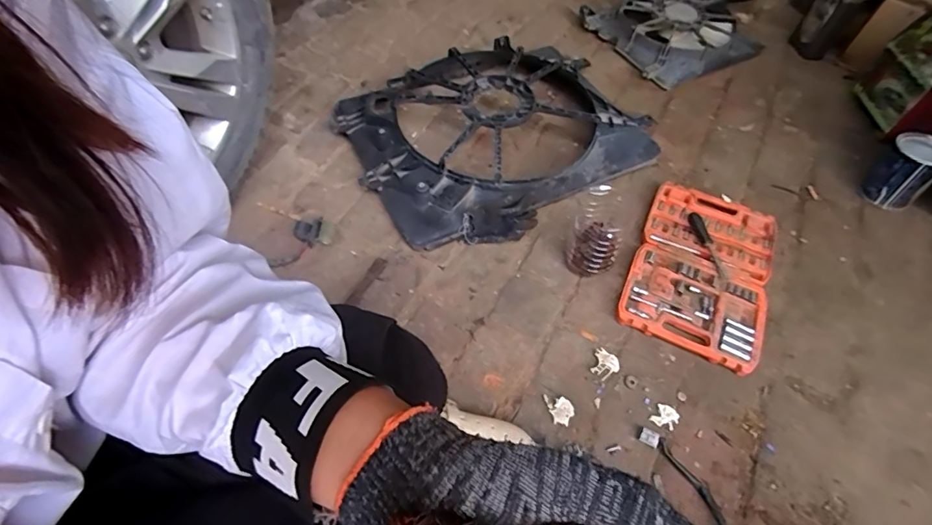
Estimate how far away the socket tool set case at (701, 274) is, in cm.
95.5
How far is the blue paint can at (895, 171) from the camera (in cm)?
105.7
